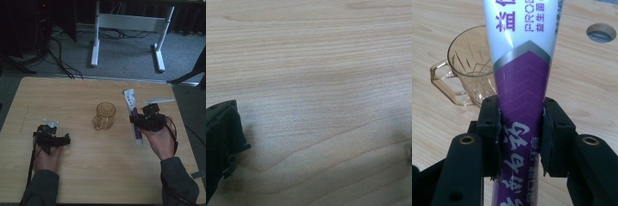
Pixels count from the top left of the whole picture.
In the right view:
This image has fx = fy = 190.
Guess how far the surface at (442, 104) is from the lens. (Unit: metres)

0.297 metres.

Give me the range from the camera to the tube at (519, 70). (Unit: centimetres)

7.9 centimetres.

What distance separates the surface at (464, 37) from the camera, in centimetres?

23.3 centimetres.

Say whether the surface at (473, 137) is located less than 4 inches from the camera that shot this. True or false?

True.

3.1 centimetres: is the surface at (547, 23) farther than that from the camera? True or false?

True.

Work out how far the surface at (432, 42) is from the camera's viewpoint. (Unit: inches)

14.4 inches.

